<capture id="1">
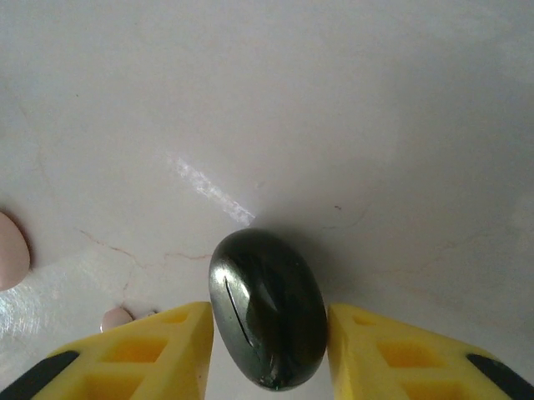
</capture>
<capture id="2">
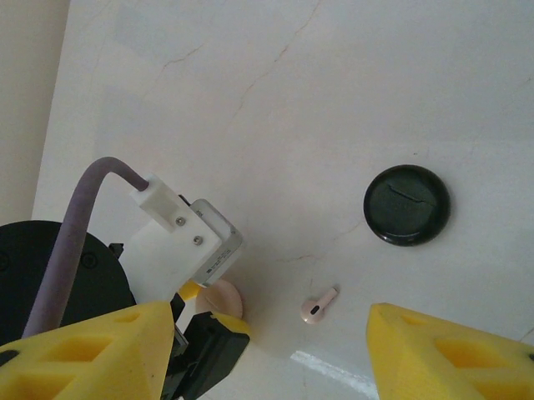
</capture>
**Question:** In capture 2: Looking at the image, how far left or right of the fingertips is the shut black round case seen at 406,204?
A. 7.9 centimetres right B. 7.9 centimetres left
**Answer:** A. 7.9 centimetres right

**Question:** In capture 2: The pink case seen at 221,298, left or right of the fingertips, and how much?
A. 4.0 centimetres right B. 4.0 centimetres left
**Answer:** B. 4.0 centimetres left

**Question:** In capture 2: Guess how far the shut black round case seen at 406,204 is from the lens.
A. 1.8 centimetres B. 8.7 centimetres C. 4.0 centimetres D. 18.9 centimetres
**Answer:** D. 18.9 centimetres

